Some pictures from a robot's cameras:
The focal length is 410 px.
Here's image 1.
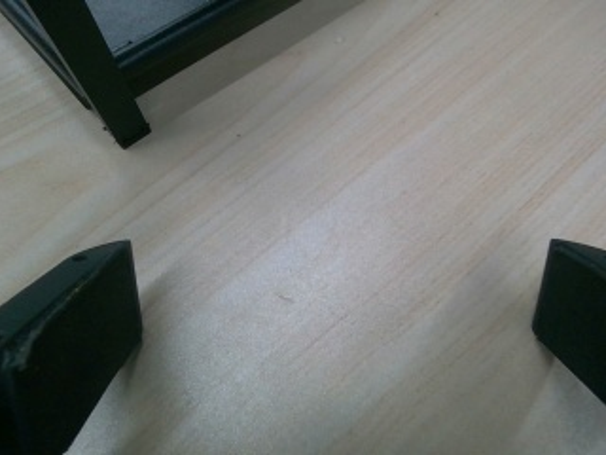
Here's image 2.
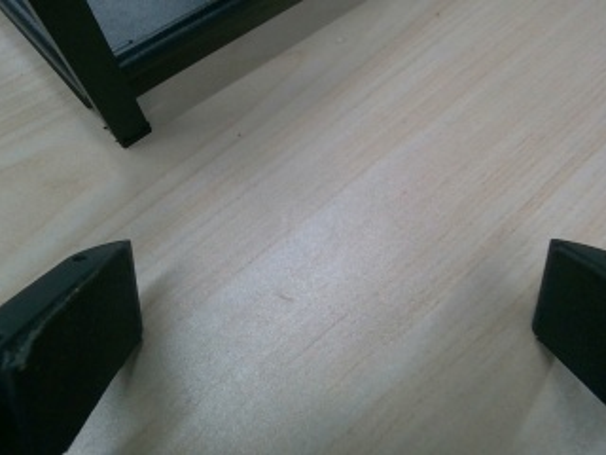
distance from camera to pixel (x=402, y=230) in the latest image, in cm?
approx. 12.9 centimetres
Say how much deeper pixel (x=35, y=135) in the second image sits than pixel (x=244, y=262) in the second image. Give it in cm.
approx. 2.1 centimetres
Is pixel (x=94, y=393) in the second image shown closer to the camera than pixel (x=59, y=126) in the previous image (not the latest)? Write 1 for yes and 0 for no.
1
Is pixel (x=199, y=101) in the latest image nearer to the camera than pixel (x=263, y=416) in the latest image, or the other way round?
pixel (x=263, y=416) in the latest image
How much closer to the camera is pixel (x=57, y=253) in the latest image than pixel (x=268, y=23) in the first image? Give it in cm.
4.8 centimetres
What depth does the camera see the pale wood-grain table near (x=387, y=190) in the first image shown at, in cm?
approx. 13.5 centimetres
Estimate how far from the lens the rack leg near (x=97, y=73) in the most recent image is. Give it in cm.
approx. 11.7 centimetres
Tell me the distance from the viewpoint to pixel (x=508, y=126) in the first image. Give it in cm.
approx. 14.9 centimetres
